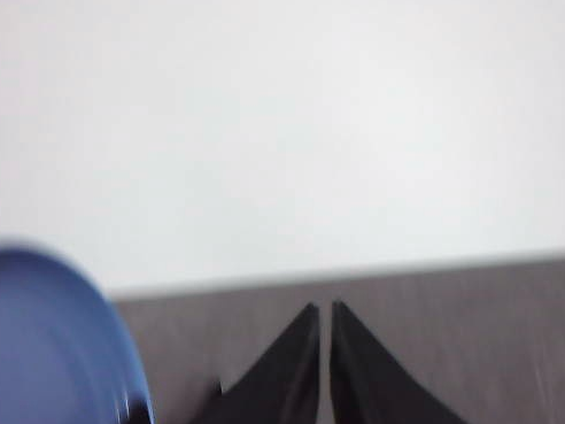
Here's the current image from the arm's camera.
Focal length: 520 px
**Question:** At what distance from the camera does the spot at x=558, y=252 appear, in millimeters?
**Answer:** I'd estimate 718 mm.

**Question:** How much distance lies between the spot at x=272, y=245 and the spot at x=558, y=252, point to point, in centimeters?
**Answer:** 41.1 cm

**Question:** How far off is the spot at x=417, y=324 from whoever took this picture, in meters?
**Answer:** It's 0.574 m away.

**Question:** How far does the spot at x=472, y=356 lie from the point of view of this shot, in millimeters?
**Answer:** 492 mm, roughly.

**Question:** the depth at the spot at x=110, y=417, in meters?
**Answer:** The depth is 0.384 m.

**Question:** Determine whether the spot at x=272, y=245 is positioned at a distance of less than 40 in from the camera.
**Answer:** yes

